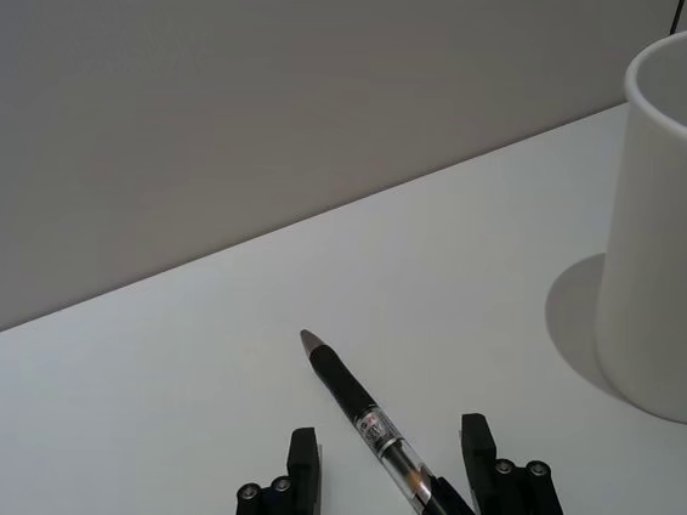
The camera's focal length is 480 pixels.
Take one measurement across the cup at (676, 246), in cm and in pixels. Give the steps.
Real span ≈ 12.5 cm
Endpoints: (676, 35), (676, 419)
Span in the image = 419 − 35 = 384 px
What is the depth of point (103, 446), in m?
0.19
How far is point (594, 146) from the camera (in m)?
0.30
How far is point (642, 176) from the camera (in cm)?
12.4
